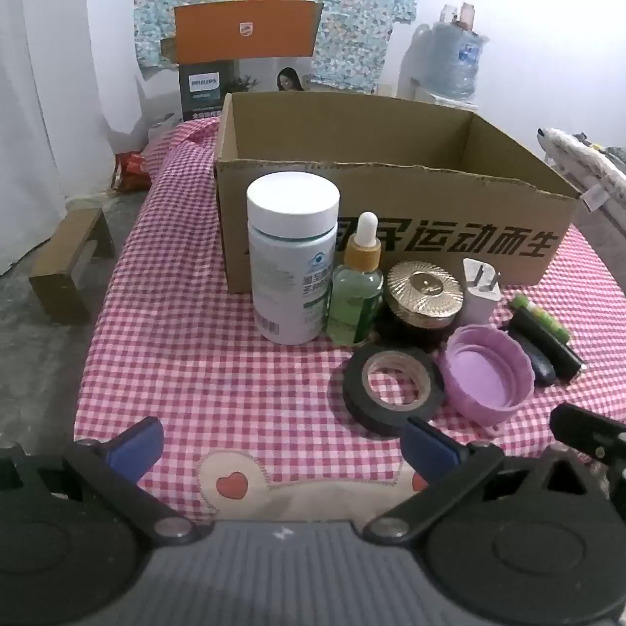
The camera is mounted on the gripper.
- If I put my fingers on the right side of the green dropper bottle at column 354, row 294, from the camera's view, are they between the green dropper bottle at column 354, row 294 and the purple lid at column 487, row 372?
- yes
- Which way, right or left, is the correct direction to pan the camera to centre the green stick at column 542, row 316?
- right
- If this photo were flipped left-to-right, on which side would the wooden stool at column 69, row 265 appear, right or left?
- right
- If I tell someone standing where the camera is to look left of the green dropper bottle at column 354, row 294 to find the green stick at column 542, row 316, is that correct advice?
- no
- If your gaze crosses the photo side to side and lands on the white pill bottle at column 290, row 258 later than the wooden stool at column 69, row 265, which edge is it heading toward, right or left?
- right
